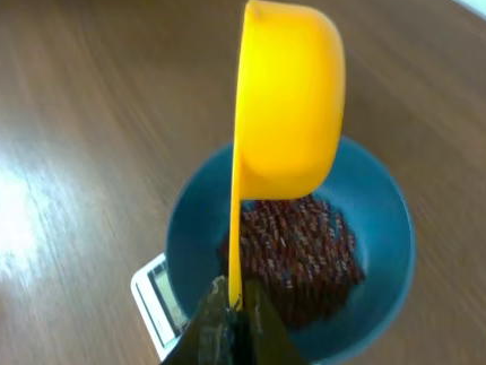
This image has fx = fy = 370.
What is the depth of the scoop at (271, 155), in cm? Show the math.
True span ~ 2.7 cm
Edges: (235, 153), (333, 160)
Span in pixels = sqrt((333 - 235)**2 + (160 - 153)**2) = 98 px
Distance = focal length * true span / span in pixels = 370 * 2.7 / 98 = 10.2 cm
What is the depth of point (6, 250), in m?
0.413
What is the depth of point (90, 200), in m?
0.420
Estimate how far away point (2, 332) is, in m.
0.367
